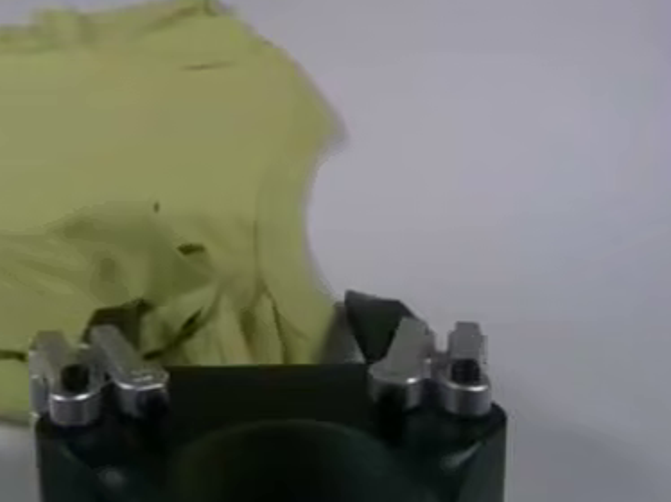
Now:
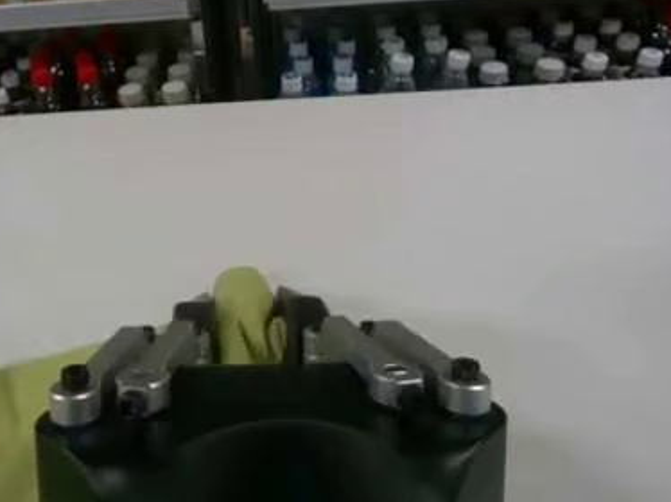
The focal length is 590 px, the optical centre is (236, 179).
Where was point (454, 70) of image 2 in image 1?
out of view
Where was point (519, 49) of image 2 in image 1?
out of view
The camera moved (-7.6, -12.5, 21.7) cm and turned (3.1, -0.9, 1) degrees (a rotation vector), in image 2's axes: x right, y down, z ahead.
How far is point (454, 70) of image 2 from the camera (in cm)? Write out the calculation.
In image 1: out of view, so can't triangulate
Depth by eye ≈ 82.4 cm
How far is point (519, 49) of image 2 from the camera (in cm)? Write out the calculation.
In image 1: out of view, so can't triangulate
Depth by eye ≈ 81.8 cm
